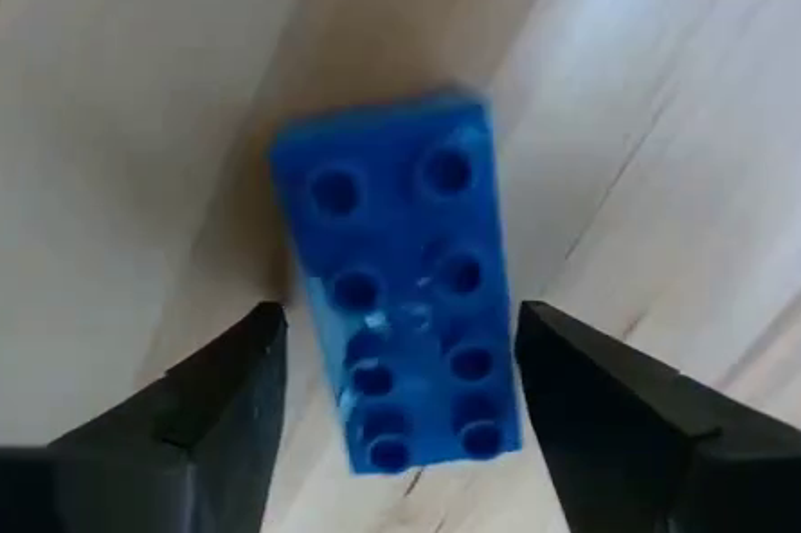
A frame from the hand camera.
1. The blue block located at (384, 166): lateral and vertical shift needed to align the TCP, in millimetres?
4 mm left, 34 mm up
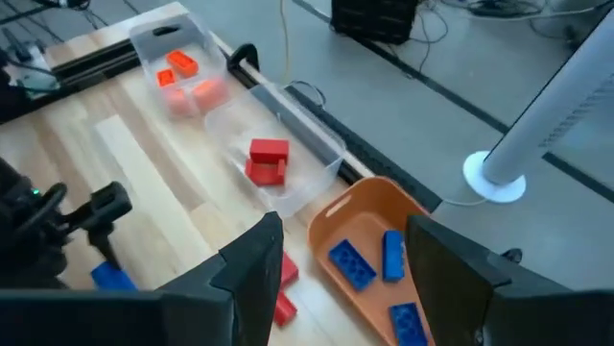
2. The blue block located at (357, 270): lateral and vertical shift needed to align the TCP, in millimetres?
49 mm right, 203 mm down
